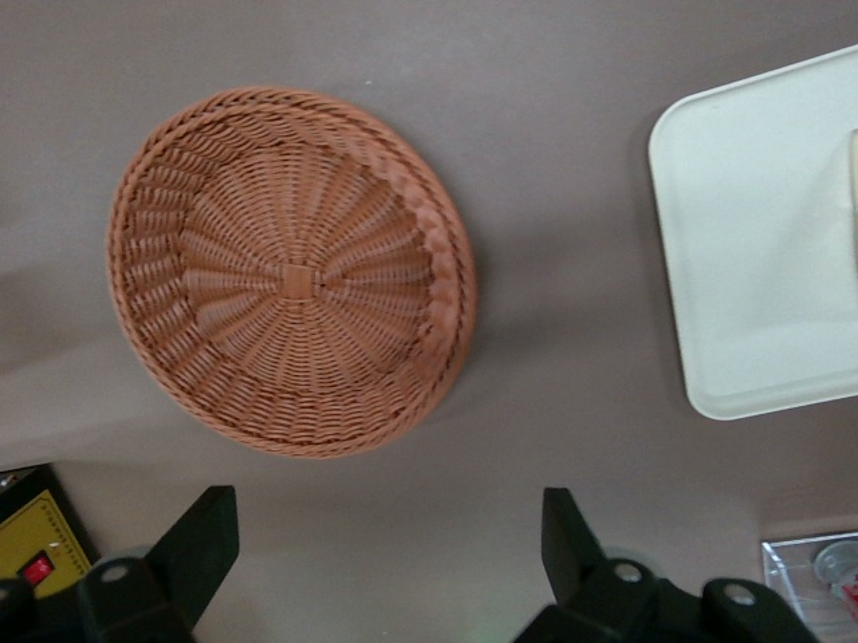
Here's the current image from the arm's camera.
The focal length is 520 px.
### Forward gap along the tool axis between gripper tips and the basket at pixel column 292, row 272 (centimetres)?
Looks like 28.7 cm.

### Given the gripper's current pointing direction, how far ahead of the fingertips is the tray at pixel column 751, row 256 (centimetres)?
About 25.4 cm along the axis.

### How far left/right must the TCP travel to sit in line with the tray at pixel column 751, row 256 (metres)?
Estimate: 0.263 m right.

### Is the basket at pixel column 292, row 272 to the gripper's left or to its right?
Left, that's it.

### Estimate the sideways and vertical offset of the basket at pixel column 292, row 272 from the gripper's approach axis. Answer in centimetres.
Shift 10.4 cm left and 5.3 cm up.

